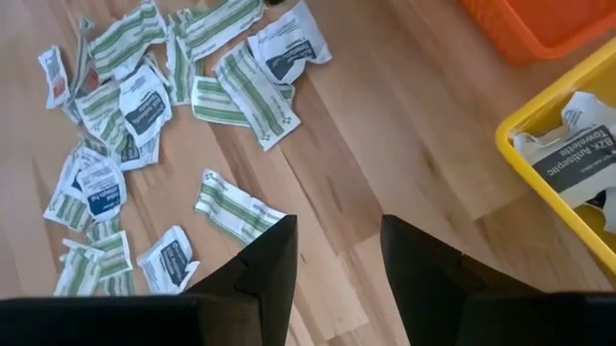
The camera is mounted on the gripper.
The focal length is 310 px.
**Question:** I need the approach-axis distance from the fingertips to the yellow basket at pixel (568, 183).
**Answer:** 55 millimeters.

**Question:** Sideways distance, fingertips to the yellow basket at pixel (568, 183)?
**Answer:** Right 123 millimeters.

